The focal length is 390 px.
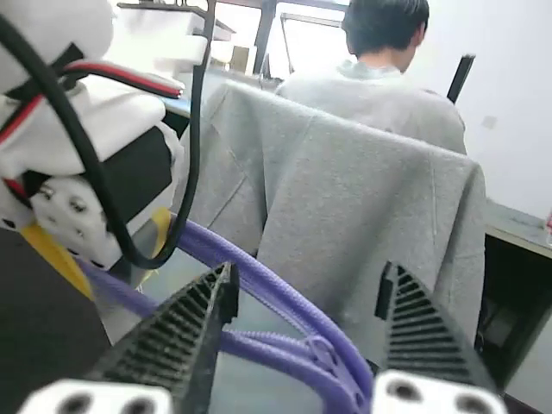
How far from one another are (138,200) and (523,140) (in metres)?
1.71

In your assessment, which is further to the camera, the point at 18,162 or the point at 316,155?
the point at 316,155

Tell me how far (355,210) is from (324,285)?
98 mm

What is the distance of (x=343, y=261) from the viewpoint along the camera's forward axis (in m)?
0.45

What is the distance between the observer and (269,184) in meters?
0.50

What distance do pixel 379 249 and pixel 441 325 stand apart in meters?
0.35

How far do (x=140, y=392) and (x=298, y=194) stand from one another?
1.284ft

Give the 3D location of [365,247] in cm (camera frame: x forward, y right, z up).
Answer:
(44.2, 10.6, -5.3)

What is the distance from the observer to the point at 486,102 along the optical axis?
5.169 feet

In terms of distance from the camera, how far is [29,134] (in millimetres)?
120

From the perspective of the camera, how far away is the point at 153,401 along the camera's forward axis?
73mm

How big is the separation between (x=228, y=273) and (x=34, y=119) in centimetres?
7.6

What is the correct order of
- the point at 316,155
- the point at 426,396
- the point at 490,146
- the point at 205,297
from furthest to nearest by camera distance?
1. the point at 490,146
2. the point at 316,155
3. the point at 205,297
4. the point at 426,396

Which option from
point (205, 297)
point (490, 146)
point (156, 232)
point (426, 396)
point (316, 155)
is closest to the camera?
point (426, 396)

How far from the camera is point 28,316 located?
1.087 ft

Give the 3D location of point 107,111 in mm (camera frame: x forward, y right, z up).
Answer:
(129, -54, 29)

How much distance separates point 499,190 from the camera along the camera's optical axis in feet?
5.10

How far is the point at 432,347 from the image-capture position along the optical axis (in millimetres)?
87

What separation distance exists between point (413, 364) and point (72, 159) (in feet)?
0.34

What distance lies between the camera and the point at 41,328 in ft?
1.06

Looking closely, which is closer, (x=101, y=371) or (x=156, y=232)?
(x=101, y=371)

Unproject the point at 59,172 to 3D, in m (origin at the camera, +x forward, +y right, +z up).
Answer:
(0.115, -0.062, 0.008)
